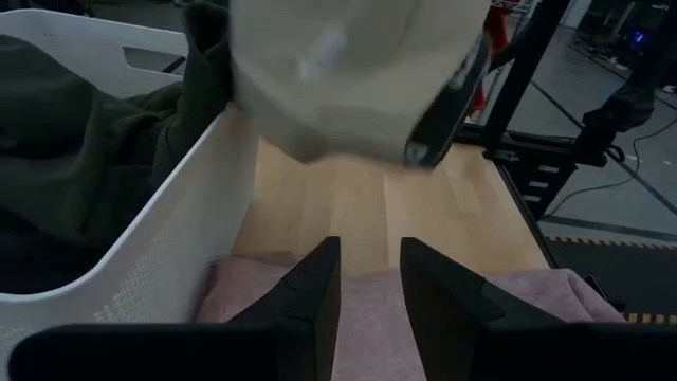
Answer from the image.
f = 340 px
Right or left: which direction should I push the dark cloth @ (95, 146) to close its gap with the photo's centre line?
right

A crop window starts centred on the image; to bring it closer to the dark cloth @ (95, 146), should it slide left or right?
left

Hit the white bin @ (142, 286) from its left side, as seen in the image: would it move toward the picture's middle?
yes

